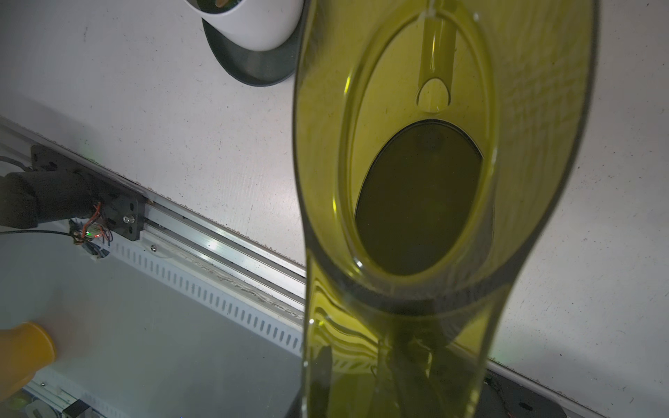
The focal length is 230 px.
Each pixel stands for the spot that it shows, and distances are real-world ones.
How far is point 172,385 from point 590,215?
24.77 inches

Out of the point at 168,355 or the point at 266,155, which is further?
the point at 168,355

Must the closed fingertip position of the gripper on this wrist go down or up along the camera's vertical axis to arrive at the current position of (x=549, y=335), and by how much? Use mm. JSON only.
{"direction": "down", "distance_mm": 71}

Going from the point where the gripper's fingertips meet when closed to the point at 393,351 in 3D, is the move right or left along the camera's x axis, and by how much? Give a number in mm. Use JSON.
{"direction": "right", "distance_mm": 23}

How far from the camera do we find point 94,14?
290 millimetres

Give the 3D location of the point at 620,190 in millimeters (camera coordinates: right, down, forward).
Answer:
(255, -23, 217)

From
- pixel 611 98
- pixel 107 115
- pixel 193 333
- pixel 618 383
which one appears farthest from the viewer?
pixel 193 333

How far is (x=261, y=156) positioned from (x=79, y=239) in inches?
12.24

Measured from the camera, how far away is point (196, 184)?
12.24 inches

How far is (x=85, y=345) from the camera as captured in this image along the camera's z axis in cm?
43.2

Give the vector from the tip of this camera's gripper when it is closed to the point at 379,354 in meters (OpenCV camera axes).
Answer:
(0.015, 0.011, 0.017)

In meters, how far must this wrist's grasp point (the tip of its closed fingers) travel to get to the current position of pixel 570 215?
0.262

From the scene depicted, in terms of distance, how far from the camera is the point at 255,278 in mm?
326

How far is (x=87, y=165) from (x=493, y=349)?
1.945 ft

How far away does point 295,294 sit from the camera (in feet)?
1.035

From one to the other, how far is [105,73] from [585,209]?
575 millimetres

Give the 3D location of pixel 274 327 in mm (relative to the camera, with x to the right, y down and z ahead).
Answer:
(-104, 149, 335)

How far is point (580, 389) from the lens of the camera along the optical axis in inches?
10.38

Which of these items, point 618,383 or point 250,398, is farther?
point 250,398

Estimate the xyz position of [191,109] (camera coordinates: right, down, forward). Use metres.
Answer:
(-0.192, -0.125, 0.290)

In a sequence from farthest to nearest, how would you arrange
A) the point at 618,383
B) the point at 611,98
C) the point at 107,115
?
the point at 107,115, the point at 618,383, the point at 611,98

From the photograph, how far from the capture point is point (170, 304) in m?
0.366

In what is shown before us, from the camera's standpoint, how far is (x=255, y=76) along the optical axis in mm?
259

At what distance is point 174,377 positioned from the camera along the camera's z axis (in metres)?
0.399

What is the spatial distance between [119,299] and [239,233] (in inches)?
10.46

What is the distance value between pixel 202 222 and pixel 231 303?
0.117 m

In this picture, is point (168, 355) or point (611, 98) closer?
point (611, 98)
